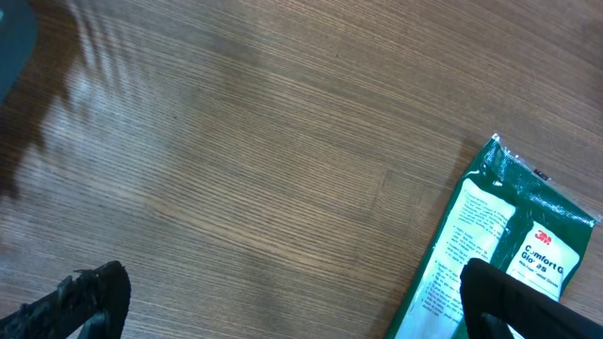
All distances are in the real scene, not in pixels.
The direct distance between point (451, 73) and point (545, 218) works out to 15.6 centimeters.
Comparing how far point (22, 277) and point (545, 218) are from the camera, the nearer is point (22, 277).
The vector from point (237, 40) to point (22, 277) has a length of 22.5 centimeters.
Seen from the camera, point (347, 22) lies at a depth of 26.8 centimeters.
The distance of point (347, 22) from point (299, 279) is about 22.1 centimeters.
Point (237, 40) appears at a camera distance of 24.6 centimeters.
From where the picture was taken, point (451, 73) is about 28.4 centimeters away.
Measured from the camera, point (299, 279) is 23.6 centimeters away.
